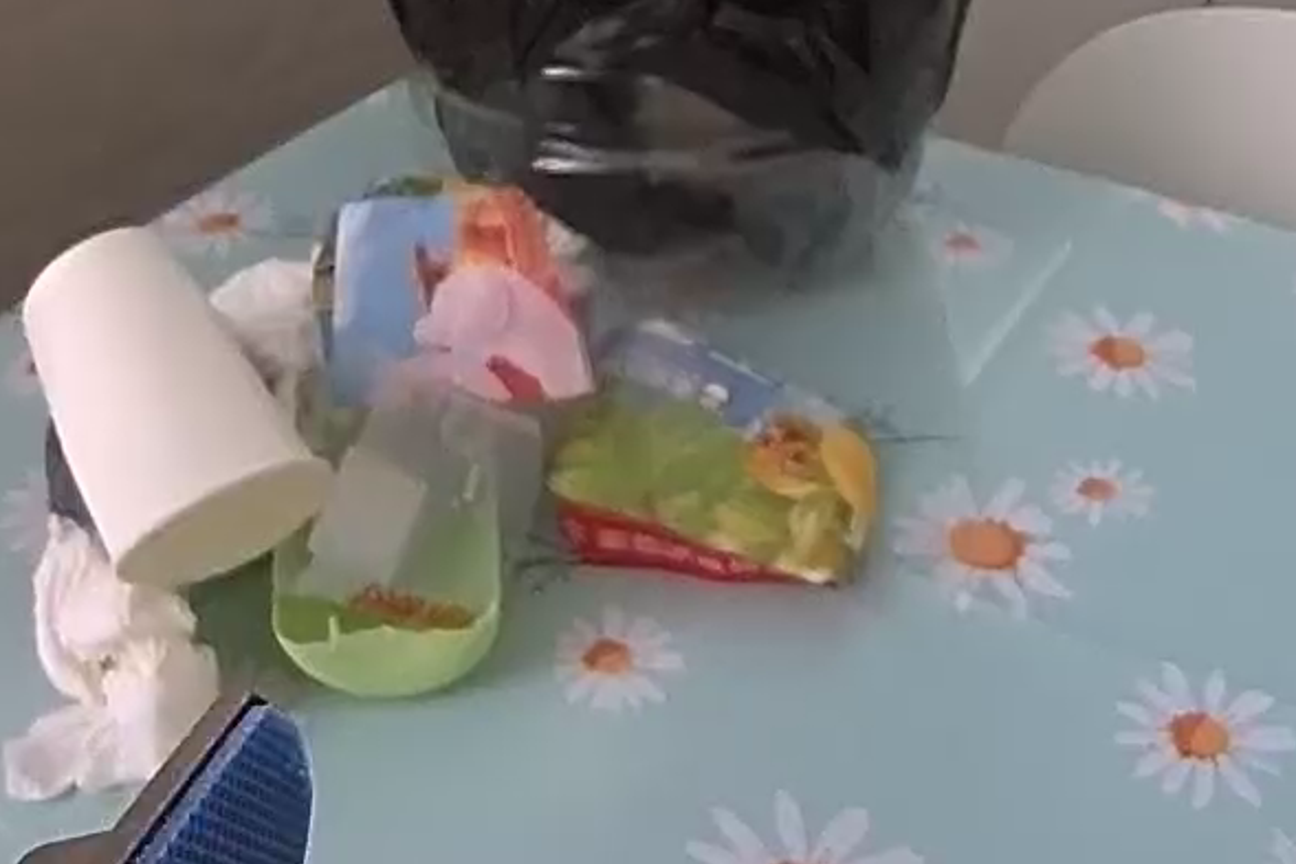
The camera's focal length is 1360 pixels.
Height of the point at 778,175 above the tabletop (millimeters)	70
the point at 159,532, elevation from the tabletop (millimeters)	90
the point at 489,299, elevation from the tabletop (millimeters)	83
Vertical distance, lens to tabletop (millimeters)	314
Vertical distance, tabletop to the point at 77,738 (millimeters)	0
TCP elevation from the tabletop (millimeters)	213
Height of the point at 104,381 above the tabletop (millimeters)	111
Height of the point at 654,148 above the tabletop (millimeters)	86
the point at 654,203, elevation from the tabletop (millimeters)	59
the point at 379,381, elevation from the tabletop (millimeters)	67
